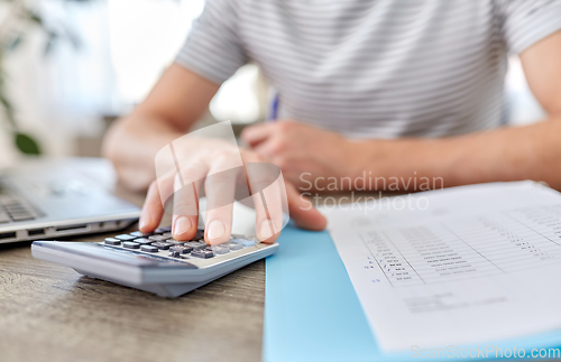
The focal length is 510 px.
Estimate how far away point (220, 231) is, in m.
0.437
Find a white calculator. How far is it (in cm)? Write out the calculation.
Position in the image: (155, 259)
Opposite edges: (34, 254), (269, 254)
Span in the image = 269 − 34 = 235 px
True span ≈ 17.5 cm
Depth = focal length × true span / span in the image = 510 × 17.5 / 235 = 38.0 cm
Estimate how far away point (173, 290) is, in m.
0.370
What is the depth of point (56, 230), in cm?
49.7
